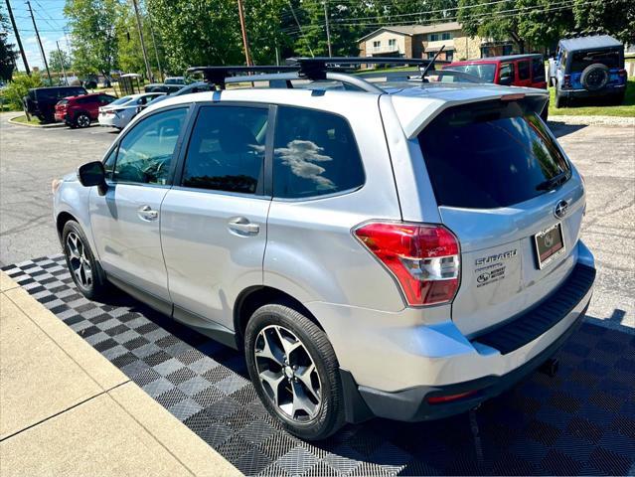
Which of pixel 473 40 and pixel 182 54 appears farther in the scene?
pixel 473 40

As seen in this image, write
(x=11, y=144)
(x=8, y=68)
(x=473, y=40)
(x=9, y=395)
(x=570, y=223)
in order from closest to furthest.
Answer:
(x=570, y=223)
(x=9, y=395)
(x=11, y=144)
(x=8, y=68)
(x=473, y=40)

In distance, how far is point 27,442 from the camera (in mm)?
2844

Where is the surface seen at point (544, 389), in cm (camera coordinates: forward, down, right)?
(310, 92, 138)

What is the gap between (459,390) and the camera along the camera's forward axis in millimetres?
2119

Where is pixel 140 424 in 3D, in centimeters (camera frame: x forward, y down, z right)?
(296, 108, -103)

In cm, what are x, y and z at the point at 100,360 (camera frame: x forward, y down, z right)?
(367, 88, -157)

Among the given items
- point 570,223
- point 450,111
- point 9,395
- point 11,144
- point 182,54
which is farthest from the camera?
point 182,54

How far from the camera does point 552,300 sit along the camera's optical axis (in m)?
2.59

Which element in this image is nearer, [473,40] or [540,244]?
[540,244]

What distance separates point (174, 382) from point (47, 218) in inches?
234

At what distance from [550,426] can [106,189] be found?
3.36 m

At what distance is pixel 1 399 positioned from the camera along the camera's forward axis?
3244 mm

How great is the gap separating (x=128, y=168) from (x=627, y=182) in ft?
23.4

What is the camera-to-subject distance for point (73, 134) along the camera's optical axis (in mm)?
23188

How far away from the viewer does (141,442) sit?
2.81 metres

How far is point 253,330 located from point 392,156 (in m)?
1.22

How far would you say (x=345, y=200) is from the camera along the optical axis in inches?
88.7

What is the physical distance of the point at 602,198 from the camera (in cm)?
686

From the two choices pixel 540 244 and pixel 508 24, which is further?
pixel 508 24

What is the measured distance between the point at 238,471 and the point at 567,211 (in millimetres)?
2138

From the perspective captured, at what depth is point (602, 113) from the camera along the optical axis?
1495 cm

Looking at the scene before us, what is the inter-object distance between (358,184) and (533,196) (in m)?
0.86
